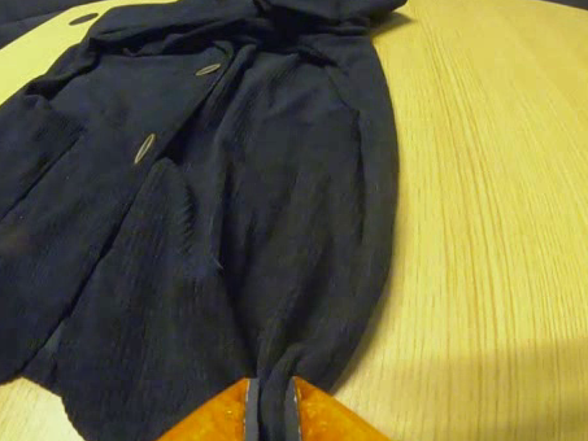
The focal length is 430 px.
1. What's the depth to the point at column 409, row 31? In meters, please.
0.399 m
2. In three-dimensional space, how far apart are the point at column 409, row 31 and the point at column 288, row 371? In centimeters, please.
40.3 cm
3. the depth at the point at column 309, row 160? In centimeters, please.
23.5 cm
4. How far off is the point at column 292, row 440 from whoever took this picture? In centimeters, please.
10.2 cm
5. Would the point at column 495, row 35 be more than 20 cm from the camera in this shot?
yes
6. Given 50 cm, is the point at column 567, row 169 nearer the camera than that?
yes
